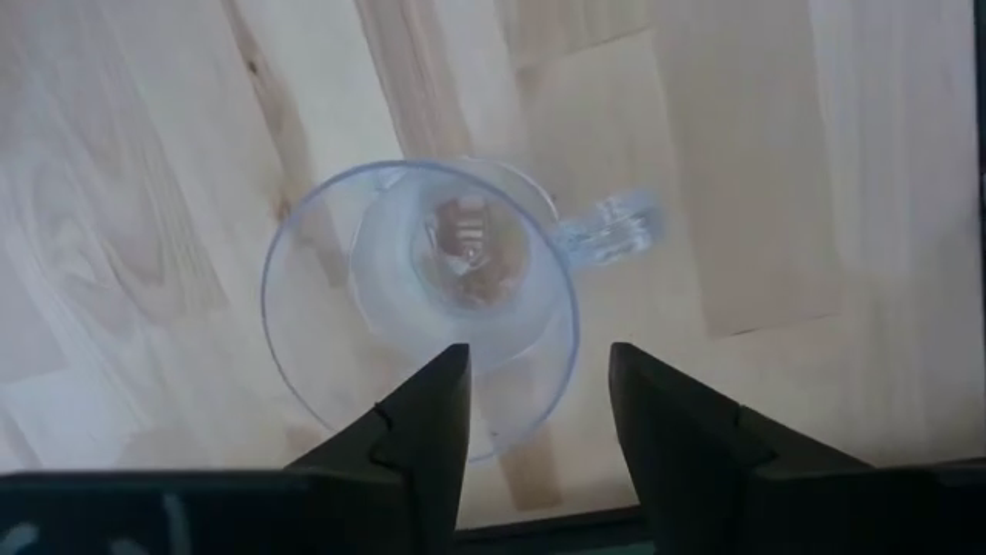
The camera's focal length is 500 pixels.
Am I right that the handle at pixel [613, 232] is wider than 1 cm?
Yes

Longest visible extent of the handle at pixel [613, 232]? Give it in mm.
39 mm

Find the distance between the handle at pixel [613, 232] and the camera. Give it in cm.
18.5 cm

